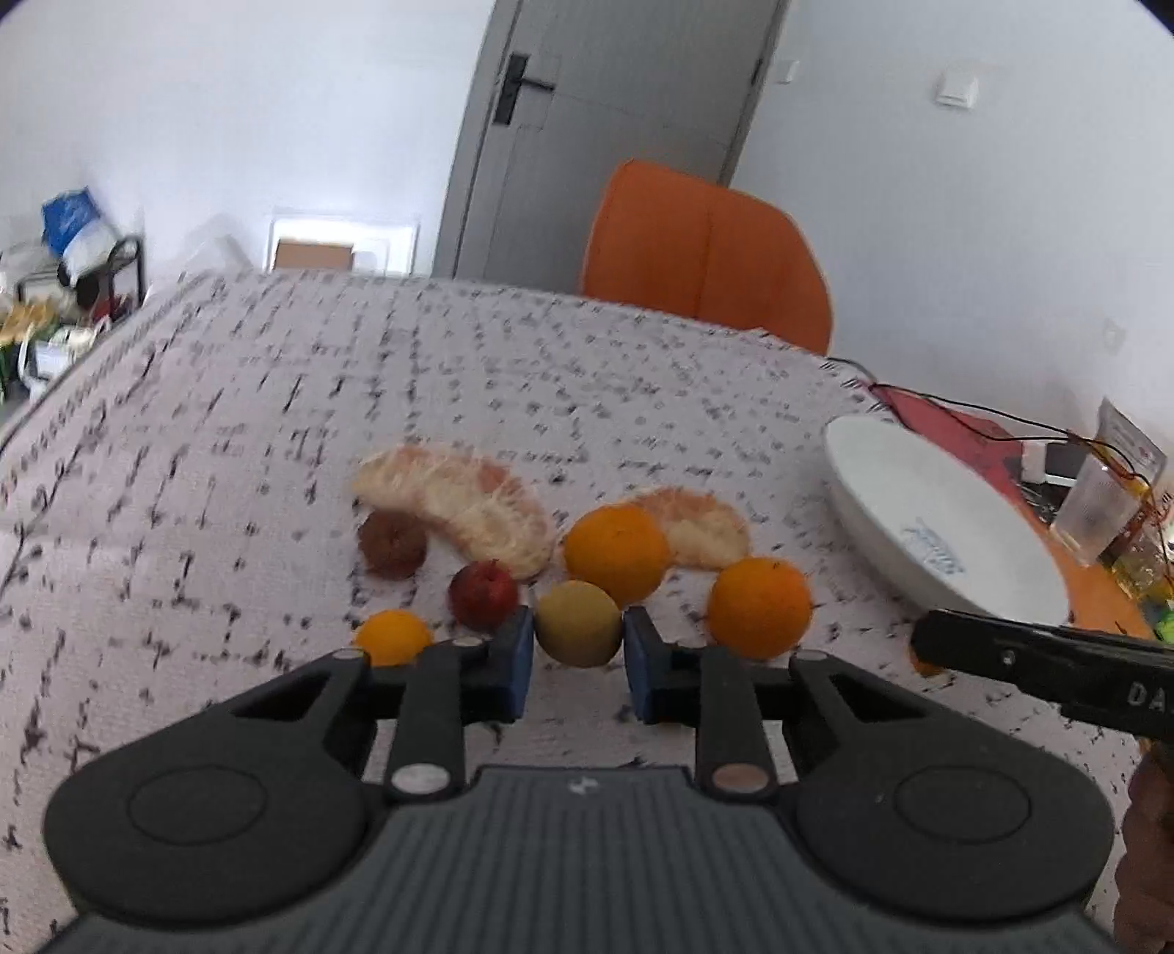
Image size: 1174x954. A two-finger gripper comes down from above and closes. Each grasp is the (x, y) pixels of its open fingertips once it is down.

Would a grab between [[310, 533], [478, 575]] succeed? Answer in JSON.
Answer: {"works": false, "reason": "blocked"}

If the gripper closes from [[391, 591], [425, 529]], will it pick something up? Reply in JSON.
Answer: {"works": true}

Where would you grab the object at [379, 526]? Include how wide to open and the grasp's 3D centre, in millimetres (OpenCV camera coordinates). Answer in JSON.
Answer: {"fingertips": [[345, 541], [440, 567]], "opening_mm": 37, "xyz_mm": [-69, 23, 189]}

